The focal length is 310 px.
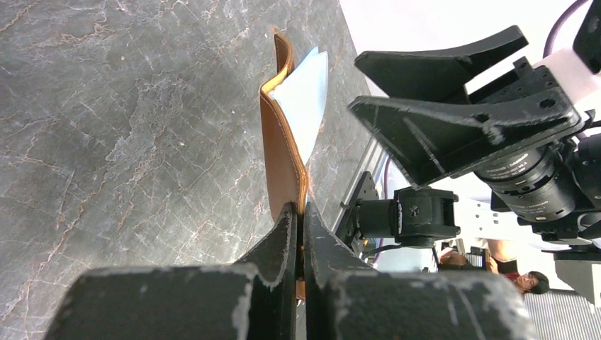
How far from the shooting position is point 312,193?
1.370ft

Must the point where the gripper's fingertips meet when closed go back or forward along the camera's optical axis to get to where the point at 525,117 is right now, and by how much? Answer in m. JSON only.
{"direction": "forward", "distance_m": 0.021}

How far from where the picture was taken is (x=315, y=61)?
198mm

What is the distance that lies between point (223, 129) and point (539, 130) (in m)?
0.247

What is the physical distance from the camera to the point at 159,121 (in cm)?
24.2

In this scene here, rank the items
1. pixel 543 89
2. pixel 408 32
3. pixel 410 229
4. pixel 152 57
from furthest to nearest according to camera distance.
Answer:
pixel 408 32
pixel 410 229
pixel 152 57
pixel 543 89

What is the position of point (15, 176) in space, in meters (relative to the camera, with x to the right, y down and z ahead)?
(-0.159, 0.003, 0.167)

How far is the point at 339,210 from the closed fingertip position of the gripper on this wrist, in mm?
334

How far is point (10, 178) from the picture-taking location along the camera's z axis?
0.165 m

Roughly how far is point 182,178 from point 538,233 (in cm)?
33.3

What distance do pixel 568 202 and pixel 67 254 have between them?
1.186 ft

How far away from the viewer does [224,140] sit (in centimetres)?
29.5

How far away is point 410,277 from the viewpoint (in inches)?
1.31

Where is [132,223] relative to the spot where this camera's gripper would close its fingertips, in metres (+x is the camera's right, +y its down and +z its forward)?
(-0.121, 0.019, 0.066)

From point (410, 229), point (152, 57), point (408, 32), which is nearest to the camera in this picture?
point (152, 57)

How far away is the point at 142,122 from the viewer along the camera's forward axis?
0.230 metres

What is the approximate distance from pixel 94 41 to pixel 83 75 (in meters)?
0.027

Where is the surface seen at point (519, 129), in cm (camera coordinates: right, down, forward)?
(12.7, -2.4, 18.0)

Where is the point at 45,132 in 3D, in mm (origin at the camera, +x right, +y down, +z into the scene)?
(-154, -22, 179)

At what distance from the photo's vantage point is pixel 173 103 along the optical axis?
25.4 cm

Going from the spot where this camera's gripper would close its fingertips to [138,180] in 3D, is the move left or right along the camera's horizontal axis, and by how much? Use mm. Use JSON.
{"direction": "left", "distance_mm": 120}

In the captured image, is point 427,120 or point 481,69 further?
point 481,69

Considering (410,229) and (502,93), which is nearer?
(502,93)

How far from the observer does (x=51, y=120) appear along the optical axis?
0.598ft

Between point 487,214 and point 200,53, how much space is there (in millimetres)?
417

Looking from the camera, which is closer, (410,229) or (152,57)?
(152,57)

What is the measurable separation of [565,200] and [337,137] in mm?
311
